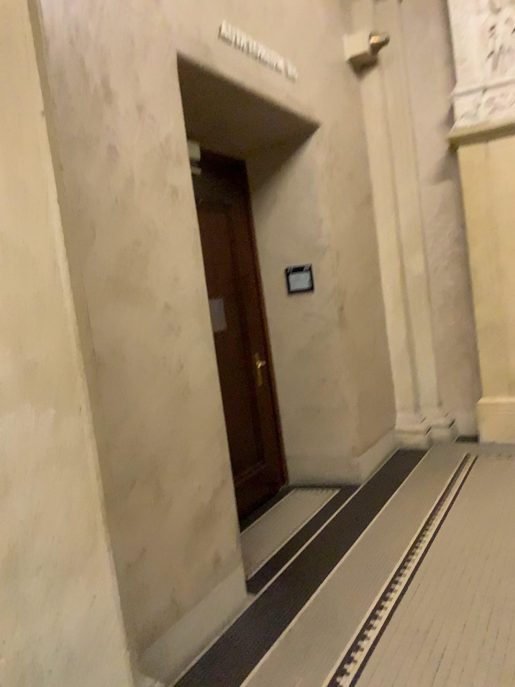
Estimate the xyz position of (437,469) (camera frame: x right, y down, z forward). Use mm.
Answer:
(1363, 977, 4355)

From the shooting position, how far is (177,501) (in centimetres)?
245

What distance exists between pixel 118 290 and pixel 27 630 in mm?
1247

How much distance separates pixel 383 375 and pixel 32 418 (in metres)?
3.87

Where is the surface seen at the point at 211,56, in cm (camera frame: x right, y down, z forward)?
(-24, -148, 297)

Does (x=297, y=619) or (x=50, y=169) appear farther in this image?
(x=297, y=619)

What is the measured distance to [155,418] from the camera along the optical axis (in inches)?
93.3

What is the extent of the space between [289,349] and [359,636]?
232 centimetres

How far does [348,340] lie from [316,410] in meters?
0.59

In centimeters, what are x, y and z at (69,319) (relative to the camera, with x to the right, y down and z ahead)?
(-51, -6, 154)

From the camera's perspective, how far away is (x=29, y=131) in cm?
148

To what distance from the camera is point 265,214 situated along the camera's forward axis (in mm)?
4352

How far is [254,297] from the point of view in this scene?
168 inches

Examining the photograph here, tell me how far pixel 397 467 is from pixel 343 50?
344 centimetres

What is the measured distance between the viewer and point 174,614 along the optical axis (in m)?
2.38

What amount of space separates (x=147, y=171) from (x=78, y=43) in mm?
535

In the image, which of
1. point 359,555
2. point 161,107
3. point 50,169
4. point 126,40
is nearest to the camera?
point 50,169

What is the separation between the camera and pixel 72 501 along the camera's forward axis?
4.92 ft

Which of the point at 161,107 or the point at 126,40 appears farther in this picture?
the point at 161,107

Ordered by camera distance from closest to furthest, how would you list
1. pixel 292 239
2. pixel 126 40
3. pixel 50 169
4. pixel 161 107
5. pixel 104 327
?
pixel 50 169, pixel 104 327, pixel 126 40, pixel 161 107, pixel 292 239

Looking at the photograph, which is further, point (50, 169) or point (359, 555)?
point (359, 555)

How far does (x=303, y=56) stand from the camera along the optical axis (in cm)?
399

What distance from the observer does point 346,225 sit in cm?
451
